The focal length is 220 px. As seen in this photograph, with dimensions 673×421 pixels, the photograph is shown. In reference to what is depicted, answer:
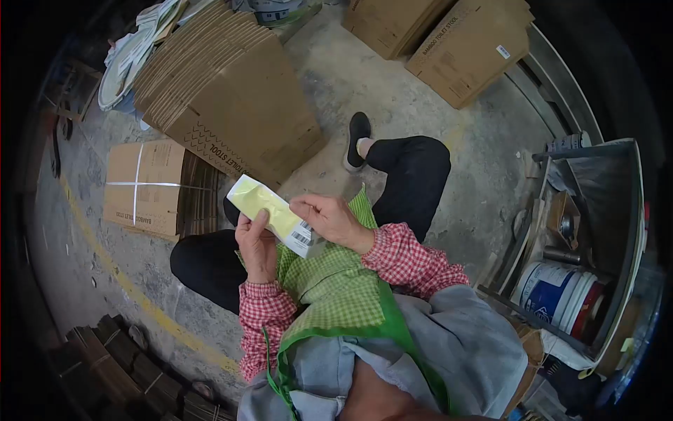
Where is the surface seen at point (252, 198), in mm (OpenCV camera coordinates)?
(-149, -30, 335)

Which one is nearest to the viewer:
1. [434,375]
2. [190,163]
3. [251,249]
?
[434,375]

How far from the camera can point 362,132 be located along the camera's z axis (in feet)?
2.532

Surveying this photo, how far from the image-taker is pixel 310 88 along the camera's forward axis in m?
0.765

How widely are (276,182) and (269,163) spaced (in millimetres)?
132

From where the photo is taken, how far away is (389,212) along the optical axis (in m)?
0.459

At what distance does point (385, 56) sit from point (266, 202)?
0.905 meters

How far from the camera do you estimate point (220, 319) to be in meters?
0.798

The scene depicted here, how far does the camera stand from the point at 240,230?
1.155 ft

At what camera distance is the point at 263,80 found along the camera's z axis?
0.402 meters

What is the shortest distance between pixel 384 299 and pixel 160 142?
0.783 metres

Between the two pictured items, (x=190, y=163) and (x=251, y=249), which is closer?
(x=251, y=249)

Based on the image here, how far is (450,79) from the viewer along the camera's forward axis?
2.366 feet

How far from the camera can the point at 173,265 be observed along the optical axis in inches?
14.61

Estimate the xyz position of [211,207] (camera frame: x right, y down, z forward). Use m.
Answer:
(-0.521, -0.037, 0.741)

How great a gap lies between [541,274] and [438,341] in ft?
2.826

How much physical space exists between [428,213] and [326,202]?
240 millimetres

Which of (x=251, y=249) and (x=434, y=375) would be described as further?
(x=251, y=249)

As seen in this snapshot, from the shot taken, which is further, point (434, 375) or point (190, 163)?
point (190, 163)

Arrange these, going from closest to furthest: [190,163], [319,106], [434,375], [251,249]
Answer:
1. [434,375]
2. [251,249]
3. [190,163]
4. [319,106]

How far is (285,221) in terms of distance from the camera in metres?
0.355

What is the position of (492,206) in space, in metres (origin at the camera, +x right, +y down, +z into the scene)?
(0.760, -0.052, 0.905)

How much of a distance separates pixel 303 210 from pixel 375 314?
0.585ft
